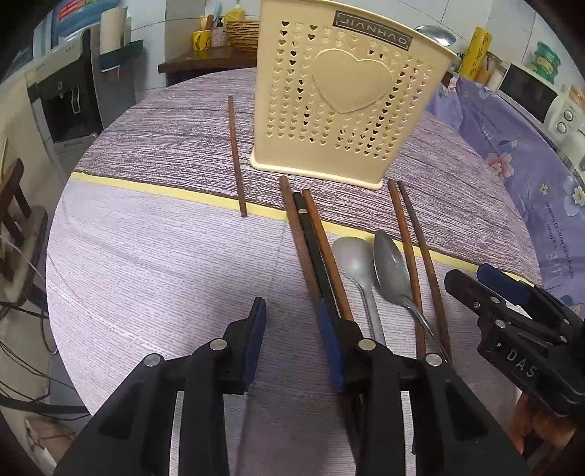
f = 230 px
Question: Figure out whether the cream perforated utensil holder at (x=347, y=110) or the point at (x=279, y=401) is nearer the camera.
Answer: the point at (x=279, y=401)

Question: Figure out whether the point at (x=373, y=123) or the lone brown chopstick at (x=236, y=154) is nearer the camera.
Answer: the point at (x=373, y=123)

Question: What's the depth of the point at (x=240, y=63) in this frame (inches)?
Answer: 21.1 in

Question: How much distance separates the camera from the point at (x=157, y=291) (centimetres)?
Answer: 12.1 cm

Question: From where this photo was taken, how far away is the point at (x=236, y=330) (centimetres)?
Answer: 9.2 cm

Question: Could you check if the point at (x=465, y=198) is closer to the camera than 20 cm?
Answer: no

